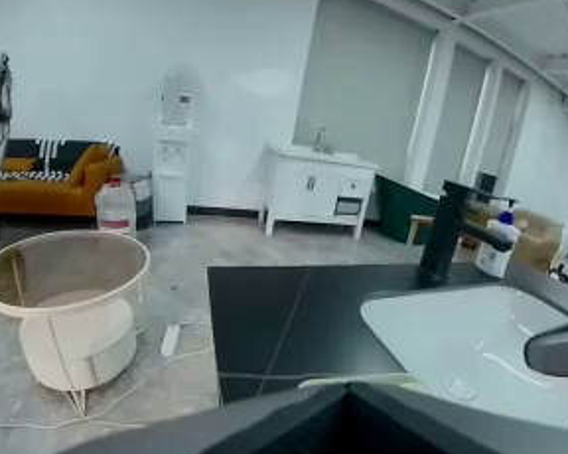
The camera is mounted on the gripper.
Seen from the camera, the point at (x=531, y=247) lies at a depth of 7.4 feet.
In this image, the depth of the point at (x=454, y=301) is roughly 1.5 feet.
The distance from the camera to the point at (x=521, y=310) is 1.5 feet.
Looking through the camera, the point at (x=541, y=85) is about 10.3 feet away.
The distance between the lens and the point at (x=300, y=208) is 8.7 feet.
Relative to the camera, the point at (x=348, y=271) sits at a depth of 1.6 feet.
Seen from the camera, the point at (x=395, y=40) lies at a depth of 9.2 feet.
